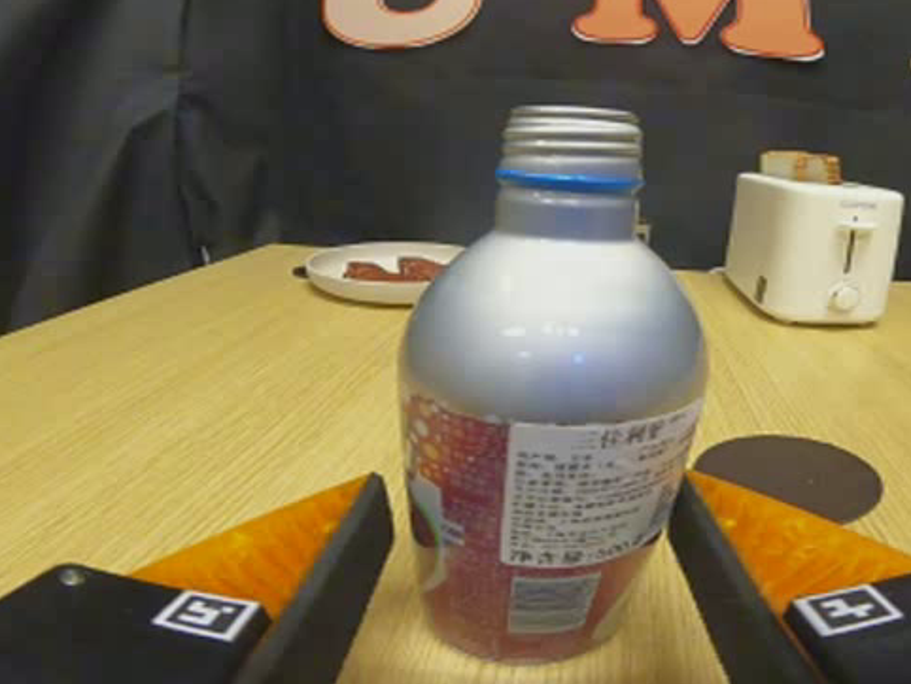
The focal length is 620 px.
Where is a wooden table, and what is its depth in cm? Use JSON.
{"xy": [80, 454], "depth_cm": 26.3}
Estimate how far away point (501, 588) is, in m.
0.133
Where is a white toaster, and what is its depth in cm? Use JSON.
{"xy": [813, 246], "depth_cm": 49.1}
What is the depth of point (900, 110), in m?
0.714
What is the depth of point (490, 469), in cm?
12.0
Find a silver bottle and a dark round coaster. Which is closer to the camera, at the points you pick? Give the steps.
Silver bottle: pixel (549, 397), depth ~ 11.2 cm
Dark round coaster: pixel (789, 477), depth ~ 28.1 cm
Compare the depths: 11.2 < 28.1
Closer: silver bottle
